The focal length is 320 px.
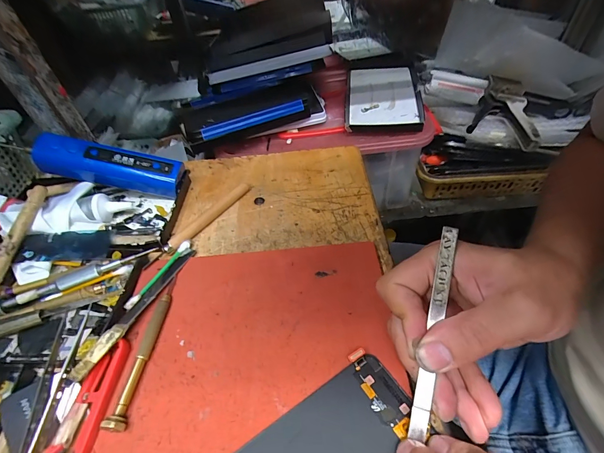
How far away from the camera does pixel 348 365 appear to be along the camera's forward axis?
205 millimetres

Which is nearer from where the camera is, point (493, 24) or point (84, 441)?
point (84, 441)

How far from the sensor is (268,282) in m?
0.252

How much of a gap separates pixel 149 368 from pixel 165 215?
15.2 cm

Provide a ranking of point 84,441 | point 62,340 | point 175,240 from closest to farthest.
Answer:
1. point 84,441
2. point 62,340
3. point 175,240

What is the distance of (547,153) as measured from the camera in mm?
473

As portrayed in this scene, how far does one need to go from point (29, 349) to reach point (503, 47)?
25.80 inches

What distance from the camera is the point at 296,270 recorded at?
0.258 m

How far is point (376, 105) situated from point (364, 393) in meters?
0.396

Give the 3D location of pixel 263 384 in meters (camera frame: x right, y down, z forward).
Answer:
(-0.025, 0.101, 0.203)

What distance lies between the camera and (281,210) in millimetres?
313

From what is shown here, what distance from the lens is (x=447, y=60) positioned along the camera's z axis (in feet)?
1.715

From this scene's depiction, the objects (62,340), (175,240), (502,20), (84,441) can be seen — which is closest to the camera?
(84,441)

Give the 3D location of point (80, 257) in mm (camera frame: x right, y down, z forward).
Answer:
(-187, 26, 266)

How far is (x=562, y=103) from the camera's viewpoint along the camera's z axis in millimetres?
534

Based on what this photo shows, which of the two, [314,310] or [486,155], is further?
[486,155]

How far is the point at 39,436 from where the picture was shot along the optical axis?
0.604 feet

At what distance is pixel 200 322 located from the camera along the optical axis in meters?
0.234

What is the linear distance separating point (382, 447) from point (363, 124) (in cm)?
35.9

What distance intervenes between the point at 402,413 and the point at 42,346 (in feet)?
0.828

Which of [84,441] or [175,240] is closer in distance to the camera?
[84,441]

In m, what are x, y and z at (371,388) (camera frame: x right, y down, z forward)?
(0.043, 0.100, 0.195)

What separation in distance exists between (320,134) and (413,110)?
13.6 centimetres
